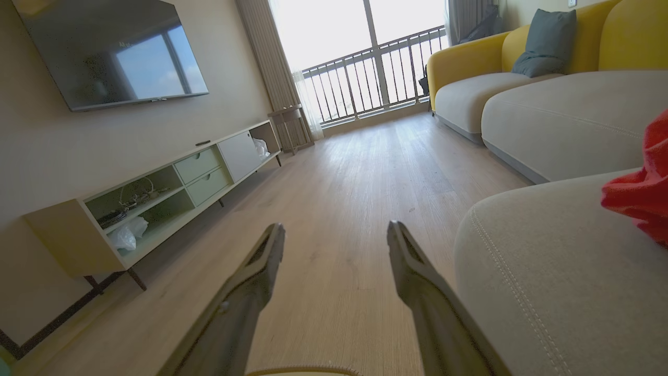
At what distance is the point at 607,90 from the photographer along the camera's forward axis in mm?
737

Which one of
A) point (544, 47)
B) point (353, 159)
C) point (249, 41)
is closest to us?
point (544, 47)

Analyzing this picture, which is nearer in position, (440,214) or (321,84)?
(440,214)

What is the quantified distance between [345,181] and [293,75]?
202.7 centimetres

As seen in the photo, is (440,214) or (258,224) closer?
(440,214)

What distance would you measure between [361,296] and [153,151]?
164.2 centimetres

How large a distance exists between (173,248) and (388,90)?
9.646 feet

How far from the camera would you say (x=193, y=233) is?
1.696 meters

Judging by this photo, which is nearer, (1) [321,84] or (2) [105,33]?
(2) [105,33]

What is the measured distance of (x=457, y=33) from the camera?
2802mm

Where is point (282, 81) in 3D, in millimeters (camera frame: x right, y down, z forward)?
(-636, -1317, 3191)

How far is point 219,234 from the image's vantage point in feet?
5.111

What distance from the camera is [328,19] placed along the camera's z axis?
308.5cm

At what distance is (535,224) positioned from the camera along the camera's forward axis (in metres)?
0.338

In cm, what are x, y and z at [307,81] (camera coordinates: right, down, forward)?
(-35.1, -140.5, 339.2)

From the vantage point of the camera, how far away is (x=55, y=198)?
1142mm

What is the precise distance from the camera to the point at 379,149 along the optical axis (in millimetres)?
2205

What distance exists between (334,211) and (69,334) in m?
1.297

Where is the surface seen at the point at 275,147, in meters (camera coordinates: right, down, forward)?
(-0.591, -0.410, 2.606)

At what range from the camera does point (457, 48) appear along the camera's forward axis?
2232 mm

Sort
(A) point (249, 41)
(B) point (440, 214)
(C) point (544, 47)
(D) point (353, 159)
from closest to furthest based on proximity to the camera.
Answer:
1. (B) point (440, 214)
2. (C) point (544, 47)
3. (D) point (353, 159)
4. (A) point (249, 41)

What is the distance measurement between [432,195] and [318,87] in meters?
2.663

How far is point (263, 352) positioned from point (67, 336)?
101.9 centimetres
